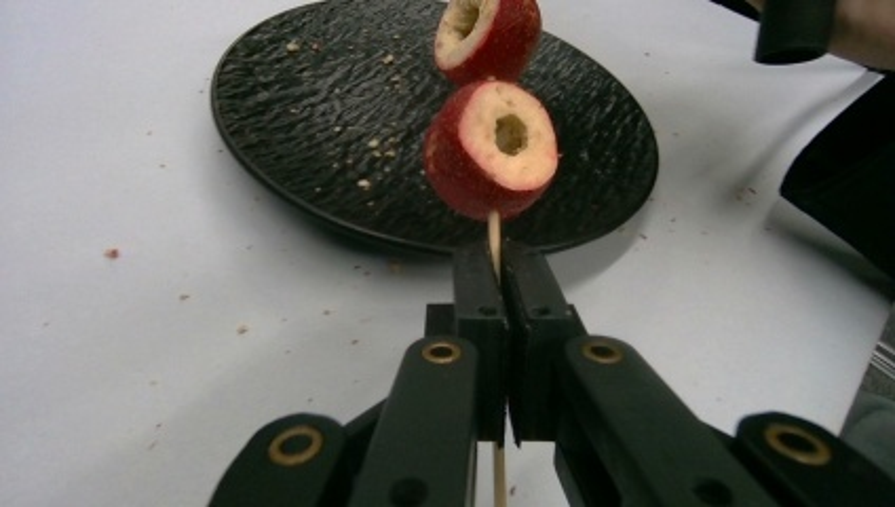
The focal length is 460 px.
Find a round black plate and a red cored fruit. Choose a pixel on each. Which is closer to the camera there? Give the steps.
Round black plate: at (330, 89), depth ≈ 22.4 cm
Red cored fruit: at (492, 159), depth ≈ 9.1 cm
Depths: 9.1 < 22.4
Closer: red cored fruit
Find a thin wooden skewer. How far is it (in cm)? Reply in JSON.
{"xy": [492, 216], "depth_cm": 9.8}
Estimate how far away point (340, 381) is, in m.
0.142
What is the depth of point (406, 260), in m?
0.177
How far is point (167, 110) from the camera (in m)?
0.211
